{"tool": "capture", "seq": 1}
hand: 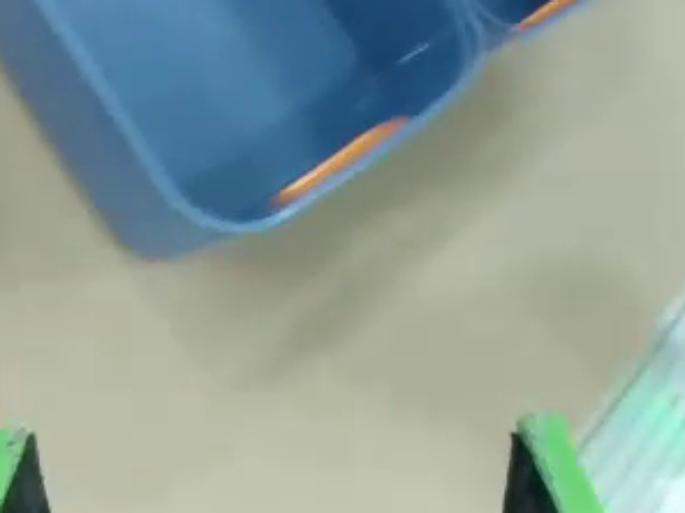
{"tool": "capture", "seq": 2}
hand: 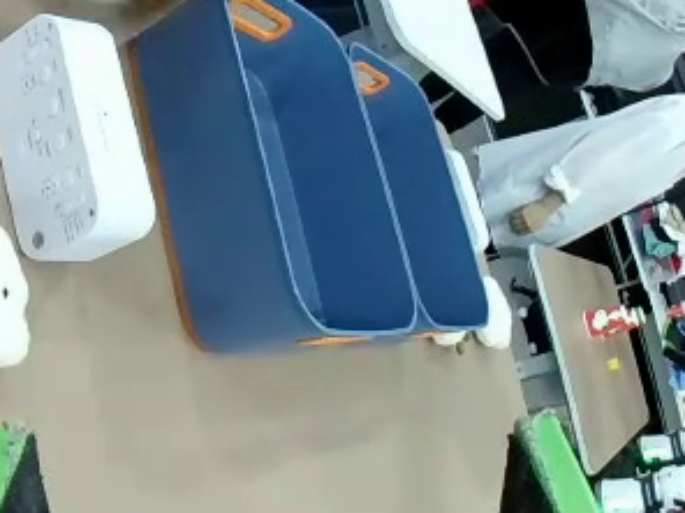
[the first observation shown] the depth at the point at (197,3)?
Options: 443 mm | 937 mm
443 mm

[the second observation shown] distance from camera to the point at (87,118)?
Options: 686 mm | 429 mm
429 mm

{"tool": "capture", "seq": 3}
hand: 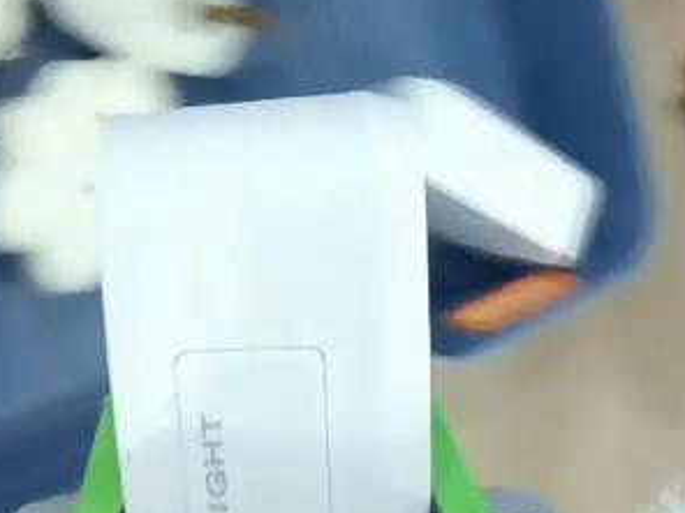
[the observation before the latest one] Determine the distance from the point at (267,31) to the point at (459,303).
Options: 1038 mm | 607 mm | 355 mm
355 mm

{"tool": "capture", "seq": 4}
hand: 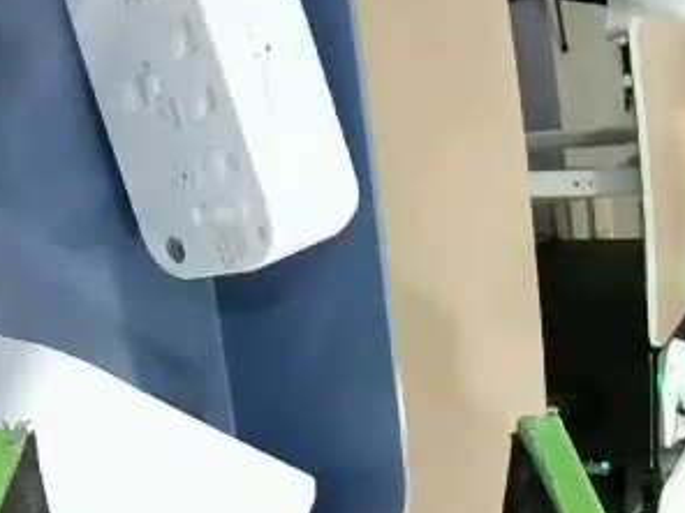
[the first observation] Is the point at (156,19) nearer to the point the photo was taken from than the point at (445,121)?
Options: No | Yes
Yes

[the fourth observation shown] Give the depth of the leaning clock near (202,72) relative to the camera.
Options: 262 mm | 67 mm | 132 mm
262 mm

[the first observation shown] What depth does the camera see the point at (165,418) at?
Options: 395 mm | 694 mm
395 mm

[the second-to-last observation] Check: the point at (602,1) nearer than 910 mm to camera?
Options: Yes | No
Yes

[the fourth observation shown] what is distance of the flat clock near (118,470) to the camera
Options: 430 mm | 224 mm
224 mm

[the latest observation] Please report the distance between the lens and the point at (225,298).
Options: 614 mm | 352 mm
352 mm

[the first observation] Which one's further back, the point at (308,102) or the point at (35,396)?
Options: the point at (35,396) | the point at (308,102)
the point at (308,102)

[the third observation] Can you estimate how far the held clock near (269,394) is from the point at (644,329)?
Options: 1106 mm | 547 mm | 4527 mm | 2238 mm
547 mm

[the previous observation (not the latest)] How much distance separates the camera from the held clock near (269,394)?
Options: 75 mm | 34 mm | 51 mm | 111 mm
111 mm

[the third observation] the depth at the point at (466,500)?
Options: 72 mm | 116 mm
116 mm

